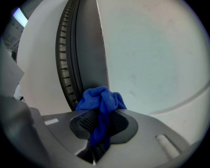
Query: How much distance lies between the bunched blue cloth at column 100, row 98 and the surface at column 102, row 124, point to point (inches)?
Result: ~2.3in
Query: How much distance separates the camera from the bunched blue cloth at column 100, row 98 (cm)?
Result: 9.6cm or so.
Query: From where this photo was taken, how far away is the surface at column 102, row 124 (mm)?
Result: 89mm or so.
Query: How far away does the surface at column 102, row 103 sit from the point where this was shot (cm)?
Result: Approximately 9.3cm.
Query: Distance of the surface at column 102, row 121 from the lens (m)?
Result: About 0.090m from the camera.
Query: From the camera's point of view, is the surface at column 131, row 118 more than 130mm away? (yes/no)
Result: no
